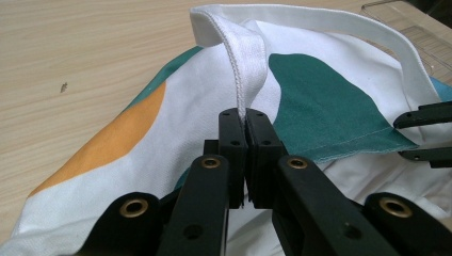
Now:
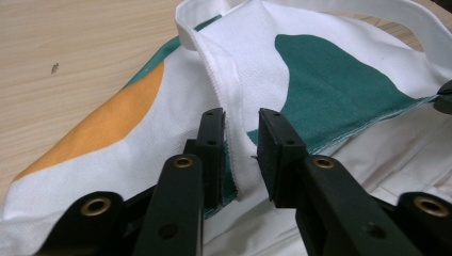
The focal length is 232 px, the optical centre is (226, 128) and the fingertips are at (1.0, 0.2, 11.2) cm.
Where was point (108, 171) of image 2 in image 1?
[112, 184]
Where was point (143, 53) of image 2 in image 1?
[147, 71]
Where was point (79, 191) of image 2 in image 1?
[86, 204]
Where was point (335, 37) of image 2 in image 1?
[325, 56]
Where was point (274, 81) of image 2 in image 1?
[266, 98]
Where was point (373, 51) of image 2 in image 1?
[361, 70]
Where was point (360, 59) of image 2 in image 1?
[348, 78]
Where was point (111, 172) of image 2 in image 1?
[115, 185]
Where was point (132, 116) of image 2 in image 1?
[136, 133]
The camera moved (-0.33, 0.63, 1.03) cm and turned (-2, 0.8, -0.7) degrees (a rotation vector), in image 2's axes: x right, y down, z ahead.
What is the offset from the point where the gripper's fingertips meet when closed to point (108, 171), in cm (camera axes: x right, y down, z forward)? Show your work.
In image 1: (112, 184)
Lens distortion: small
With the camera's turn undone = (112, 184) rotated by (2, -0.8, 0.7) degrees = (108, 174)
Shift in y = 174 - 171 = 3 px, too small to triangulate
Depth ≈ 15.7 cm
Right of the camera = (x - centre x) * depth / focal length = (108 - 226) * 15.7 / 232 = -8.0 cm
Down from the camera = (y - centre y) * depth / focal length = (171 - 128) * 15.7 / 232 = 2.9 cm
Offset = (right, down, depth) - fingertips = (-8.0, 2.9, 15.7) - (1.0, 0.2, 11.2) = (-9.0, 2.7, 4.5) cm
Would closing now pinch that exact spot? no
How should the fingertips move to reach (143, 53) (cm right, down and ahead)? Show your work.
In image 1: (147, 71)
Lens distortion: small
With the camera's turn undone = (147, 71) rotated by (2, -0.8, 0.7) degrees = (143, 61)
Shift in y = 61 - 53 = 8 px, too small to triangulate
Depth ≈ 27.8 cm
Right of the camera = (x - centre x) * depth / focal length = (143 - 226) * 27.8 / 232 = -9.9 cm
Down from the camera = (y - centre y) * depth / focal length = (53 - 128) * 27.8 / 232 = -9.0 cm
Offset = (right, down, depth) - fingertips = (-9.9, -9.0, 27.8) - (1.0, 0.2, 11.2) = (-10.9, -9.2, 16.6) cm
Would closing now pinch that exact spot? no
